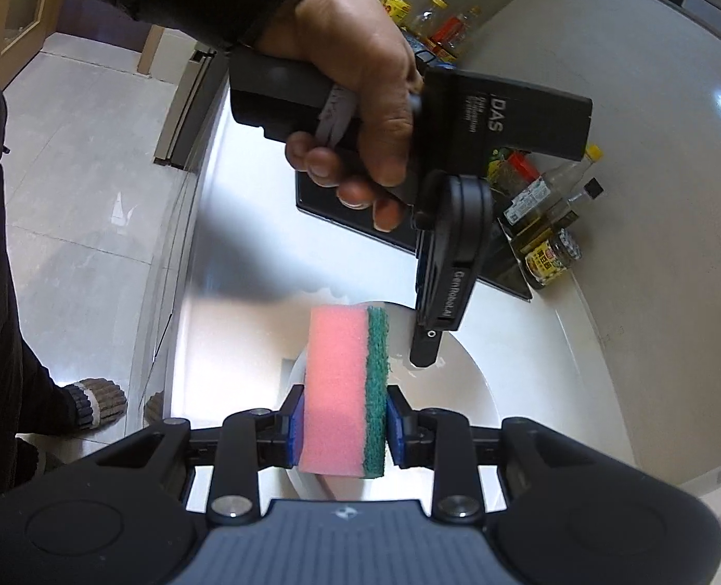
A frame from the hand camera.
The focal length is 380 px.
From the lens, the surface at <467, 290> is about 20 centimeters away.
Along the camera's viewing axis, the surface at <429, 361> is 27 centimeters out.
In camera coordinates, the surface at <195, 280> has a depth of 27 centimeters.
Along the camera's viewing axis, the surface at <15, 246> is 85 centimeters out.
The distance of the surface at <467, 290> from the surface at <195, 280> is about 19 centimeters.
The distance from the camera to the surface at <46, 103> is 115 centimeters.
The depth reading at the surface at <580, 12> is 66 centimeters.
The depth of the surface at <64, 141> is 113 centimeters.
